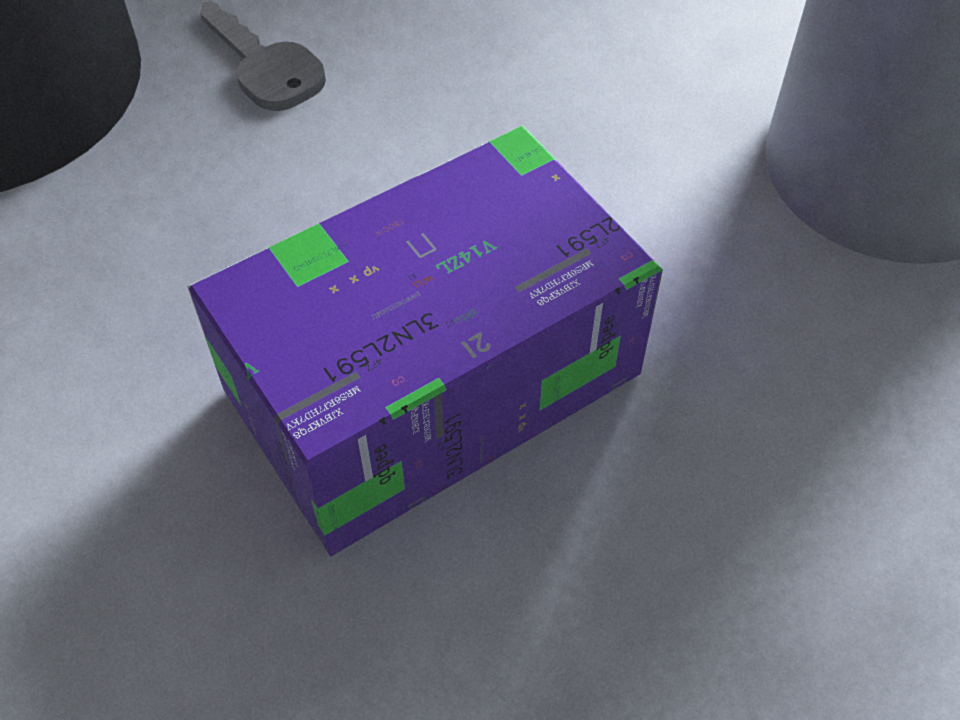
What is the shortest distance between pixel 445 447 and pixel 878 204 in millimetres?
119

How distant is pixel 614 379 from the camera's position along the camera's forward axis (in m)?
0.248

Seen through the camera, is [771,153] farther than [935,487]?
Yes

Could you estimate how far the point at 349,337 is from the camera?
0.213m

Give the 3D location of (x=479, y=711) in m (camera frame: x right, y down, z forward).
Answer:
(0.000, 0.067, 0.212)

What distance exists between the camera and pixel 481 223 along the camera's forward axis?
9.01 inches

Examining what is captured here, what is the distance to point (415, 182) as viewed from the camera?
235mm

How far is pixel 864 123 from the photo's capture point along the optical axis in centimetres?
24.7

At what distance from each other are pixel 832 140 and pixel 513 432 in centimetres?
10.1

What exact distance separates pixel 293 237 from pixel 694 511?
10.1cm

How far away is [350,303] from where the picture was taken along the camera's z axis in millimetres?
217

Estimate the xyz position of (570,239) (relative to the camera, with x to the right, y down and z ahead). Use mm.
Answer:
(18, -24, 226)

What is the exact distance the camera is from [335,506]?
21.4 centimetres

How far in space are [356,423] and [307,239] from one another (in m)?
0.045

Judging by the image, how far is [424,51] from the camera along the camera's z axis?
317mm

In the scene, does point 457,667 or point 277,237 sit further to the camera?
point 277,237
